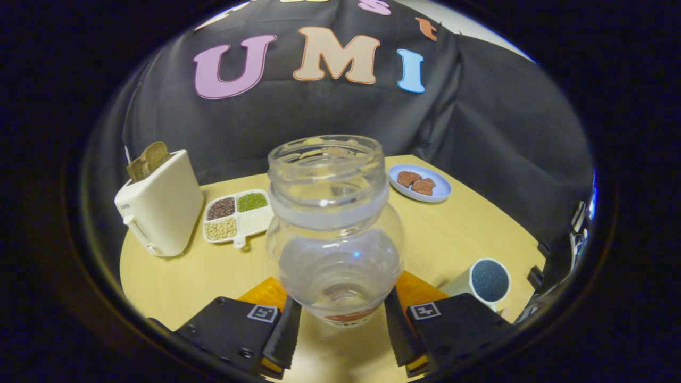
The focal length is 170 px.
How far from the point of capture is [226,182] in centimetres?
38.6

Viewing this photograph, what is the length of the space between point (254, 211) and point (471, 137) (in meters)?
1.06

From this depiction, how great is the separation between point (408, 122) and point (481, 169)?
1.675 feet

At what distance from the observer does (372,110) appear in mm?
607

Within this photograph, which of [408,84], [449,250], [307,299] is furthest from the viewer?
[408,84]

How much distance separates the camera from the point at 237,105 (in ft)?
1.27

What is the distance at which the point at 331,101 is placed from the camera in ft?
1.71

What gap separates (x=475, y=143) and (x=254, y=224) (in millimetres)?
1064

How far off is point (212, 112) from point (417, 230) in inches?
26.57

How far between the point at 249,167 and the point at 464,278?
64.8cm

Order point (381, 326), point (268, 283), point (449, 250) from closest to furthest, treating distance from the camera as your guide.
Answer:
1. point (268, 283)
2. point (381, 326)
3. point (449, 250)

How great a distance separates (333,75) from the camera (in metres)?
0.46

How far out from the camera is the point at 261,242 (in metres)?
0.26

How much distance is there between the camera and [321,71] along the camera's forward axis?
0.43 m

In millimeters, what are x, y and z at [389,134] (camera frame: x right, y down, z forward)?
(195, -321, 701)

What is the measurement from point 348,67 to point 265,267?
2.322 ft

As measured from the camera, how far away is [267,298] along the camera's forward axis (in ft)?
0.27

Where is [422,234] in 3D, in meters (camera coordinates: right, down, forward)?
(0.153, 0.082, 0.316)

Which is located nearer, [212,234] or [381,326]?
[381,326]

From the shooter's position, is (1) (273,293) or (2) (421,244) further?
(2) (421,244)

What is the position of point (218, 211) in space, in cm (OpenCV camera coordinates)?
(-24.0, 3.0, 26.8)

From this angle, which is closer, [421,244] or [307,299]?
[307,299]

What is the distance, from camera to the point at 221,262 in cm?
20.7
